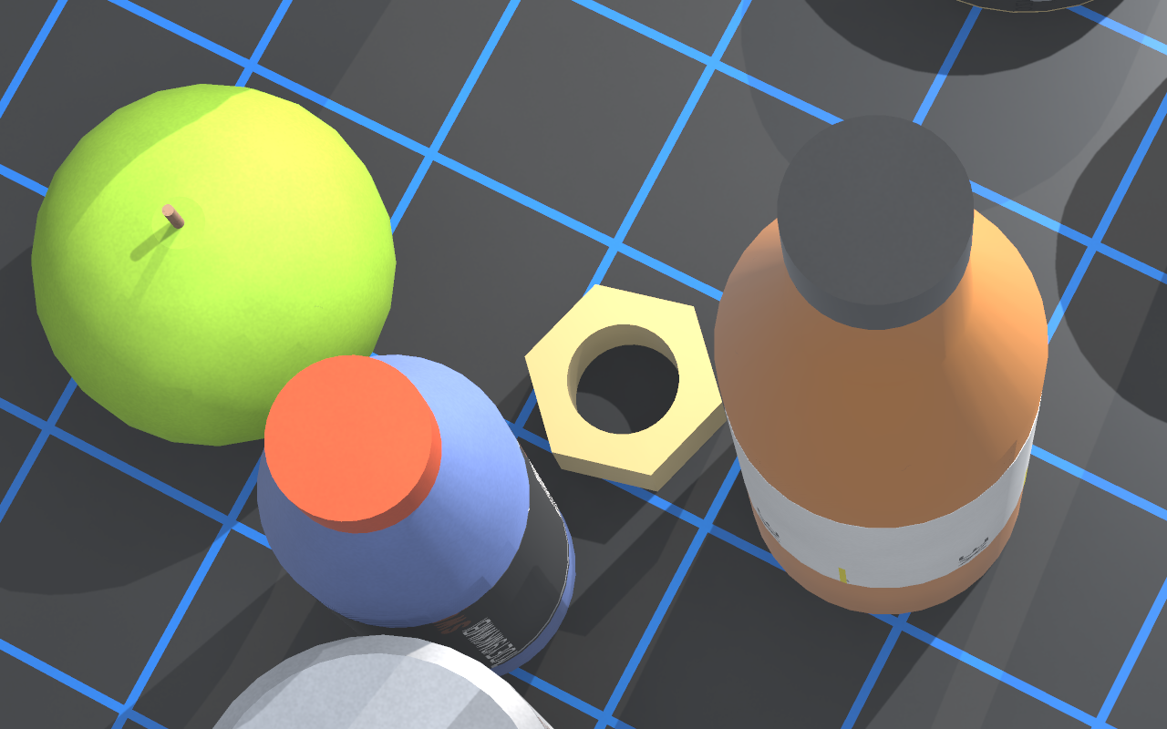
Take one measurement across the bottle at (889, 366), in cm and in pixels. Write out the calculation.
Real size ≈ 5.9 cm
Endpoints: (714, 335), (1041, 393)
Size in pixels = √((1041 - 714)² + (393 - 335)²) = 332 px
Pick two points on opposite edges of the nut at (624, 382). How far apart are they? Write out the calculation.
Real size ≈ 4.7 cm
Endpoints: (596, 284), (655, 490)
Size in pixels = √((655 - 596)² + (490 - 284)²) = 214 px
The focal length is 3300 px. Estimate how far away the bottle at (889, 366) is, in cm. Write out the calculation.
Depth = focal length · real size / size in pixels = 3300 · 5.9 / 332 = 58.6 cm
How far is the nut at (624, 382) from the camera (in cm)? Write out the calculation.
Depth = focal length · real size / size in pixels = 3300 · 4.7 / 214 = 72.5 cm
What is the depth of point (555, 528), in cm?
68.9
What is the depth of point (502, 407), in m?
0.740
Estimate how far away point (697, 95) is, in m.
0.751
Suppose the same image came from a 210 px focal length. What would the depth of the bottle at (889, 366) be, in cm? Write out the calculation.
Depth = focal length · real size / size in pixels = 210 · 5.9 / 332 = 3.7 cm
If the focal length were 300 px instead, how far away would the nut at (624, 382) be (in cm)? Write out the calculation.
Depth = focal length · real size / size in pixels = 300 · 4.7 / 214 = 6.6 cm
